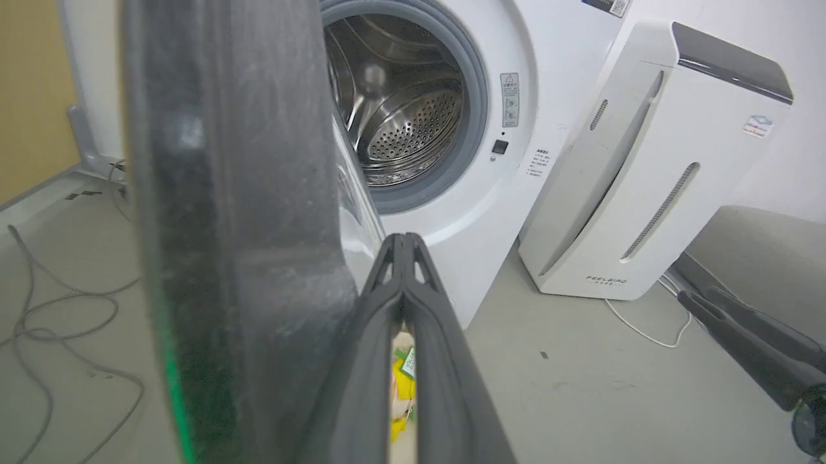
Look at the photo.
the white FEELBAIRD appliance @ <692, 105> z-depth: 662 millimeters
the white FEELBAIRD appliance @ <692, 105> span across: 421 millimeters
object length the white FEELBAIRD appliance @ <692, 105>: 750 millimeters
